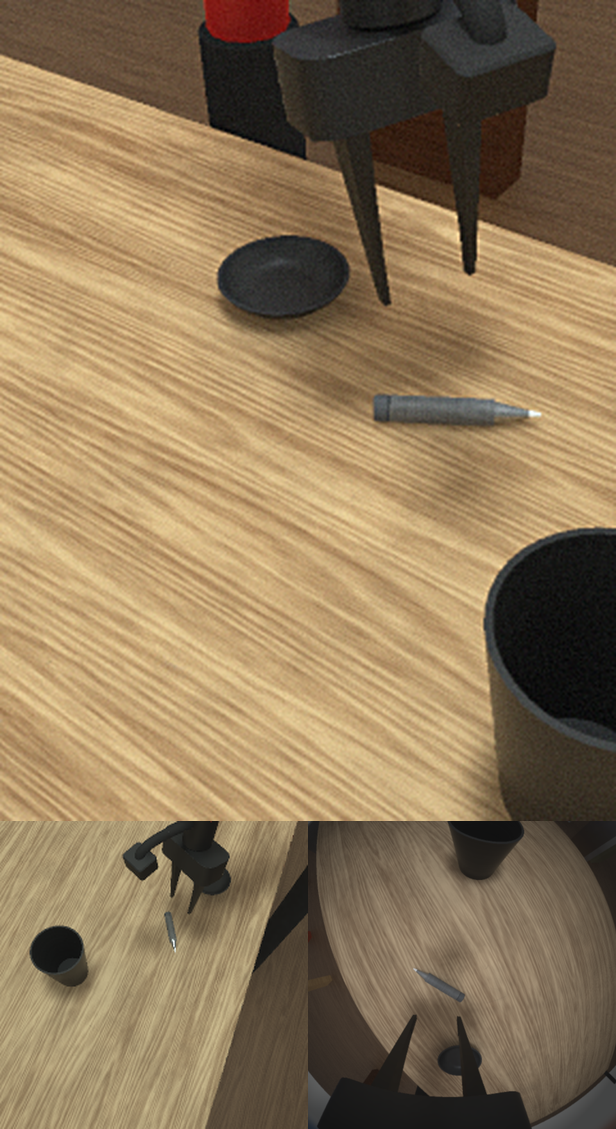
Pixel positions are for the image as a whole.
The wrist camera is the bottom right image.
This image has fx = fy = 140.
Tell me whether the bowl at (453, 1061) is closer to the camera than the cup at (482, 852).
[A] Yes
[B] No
[B] No
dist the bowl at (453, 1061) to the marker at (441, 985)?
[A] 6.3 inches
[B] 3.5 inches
[A] 6.3 inches
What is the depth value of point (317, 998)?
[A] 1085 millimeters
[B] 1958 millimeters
[A] 1085 millimeters
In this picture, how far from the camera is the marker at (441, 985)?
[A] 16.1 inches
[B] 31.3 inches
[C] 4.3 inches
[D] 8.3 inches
[D] 8.3 inches
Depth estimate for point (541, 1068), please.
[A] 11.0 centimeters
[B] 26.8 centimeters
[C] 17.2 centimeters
[B] 26.8 centimeters
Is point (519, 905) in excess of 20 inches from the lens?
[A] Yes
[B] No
[B] No
